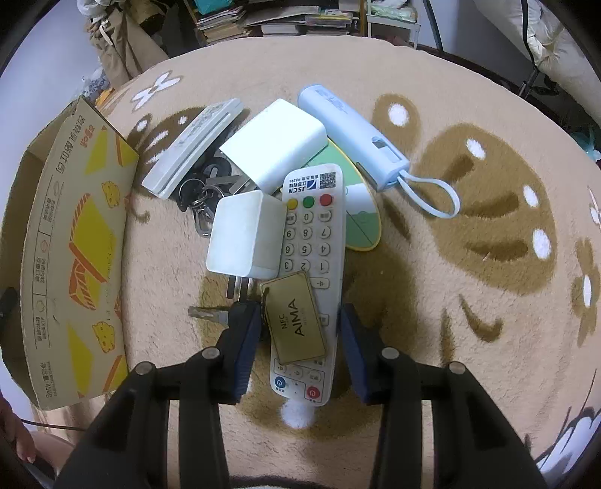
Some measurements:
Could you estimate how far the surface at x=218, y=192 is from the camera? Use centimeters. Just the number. 16
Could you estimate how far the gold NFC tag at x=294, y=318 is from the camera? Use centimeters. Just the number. 12
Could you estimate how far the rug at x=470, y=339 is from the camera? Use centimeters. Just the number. 12
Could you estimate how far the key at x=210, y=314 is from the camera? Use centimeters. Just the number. 14
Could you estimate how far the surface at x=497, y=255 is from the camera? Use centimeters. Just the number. 13
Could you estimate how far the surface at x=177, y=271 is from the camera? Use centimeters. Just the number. 16
